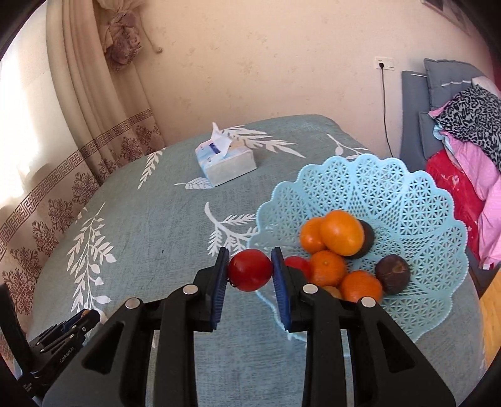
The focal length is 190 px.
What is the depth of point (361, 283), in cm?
12.5
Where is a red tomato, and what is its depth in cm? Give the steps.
Location: (249, 269)
Edges: (233, 256), (265, 284)
Apparent size = sqrt((265 - 233)^2 + (284 - 256)^2) = 43 px
Physical size ≈ 2.6 cm
Depth = focal length * physical size / apparent size = 190 * 2.6 / 43 = 11.5 cm
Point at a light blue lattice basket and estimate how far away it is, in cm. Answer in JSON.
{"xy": [409, 213], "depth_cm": 16.4}
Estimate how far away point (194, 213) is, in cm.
30.7
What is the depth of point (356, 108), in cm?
100.4
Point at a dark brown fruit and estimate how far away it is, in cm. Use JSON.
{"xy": [392, 269], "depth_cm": 12.8}
